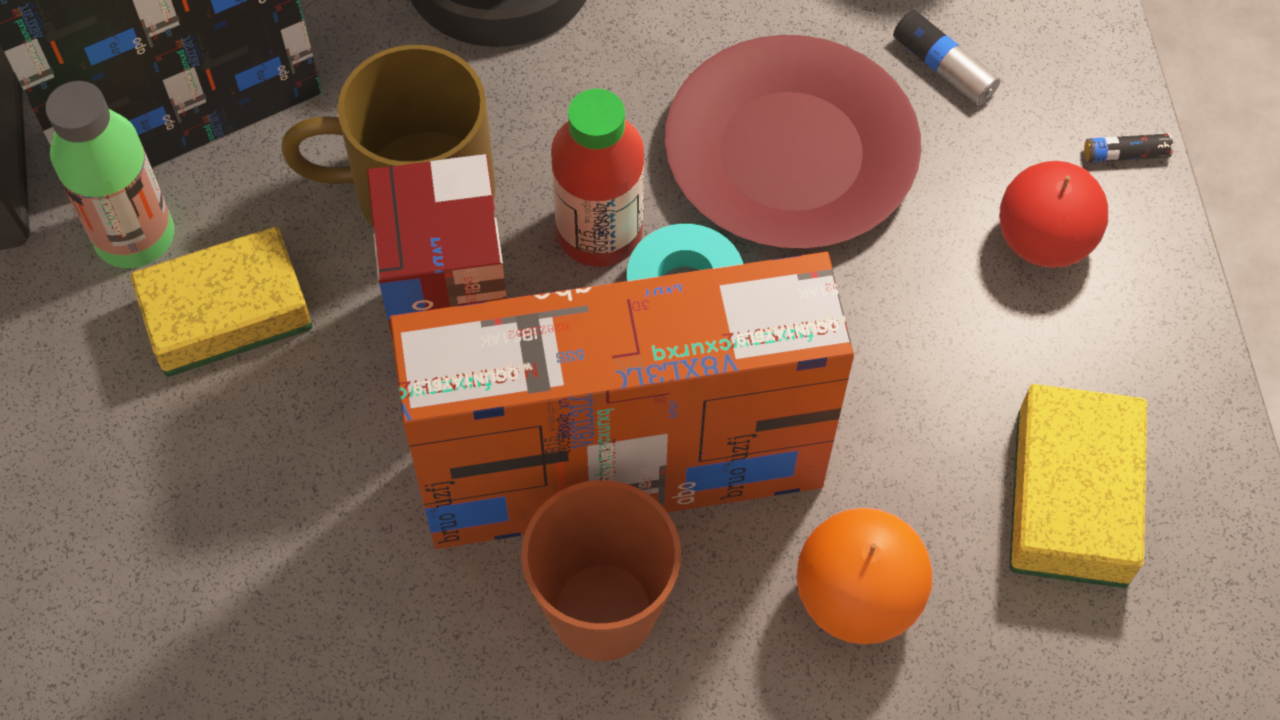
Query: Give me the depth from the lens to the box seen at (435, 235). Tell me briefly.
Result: Around 0.933 m.
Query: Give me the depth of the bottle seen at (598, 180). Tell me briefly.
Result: Around 0.992 m.
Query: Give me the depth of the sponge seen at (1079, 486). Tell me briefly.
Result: Around 0.968 m.
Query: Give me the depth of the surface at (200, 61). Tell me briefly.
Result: Around 1.042 m.
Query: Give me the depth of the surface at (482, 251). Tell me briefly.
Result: Around 0.929 m.
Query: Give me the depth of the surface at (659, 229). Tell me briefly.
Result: Around 1.057 m.
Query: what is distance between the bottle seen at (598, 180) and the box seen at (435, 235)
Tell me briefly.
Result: Just about 0.106 m.
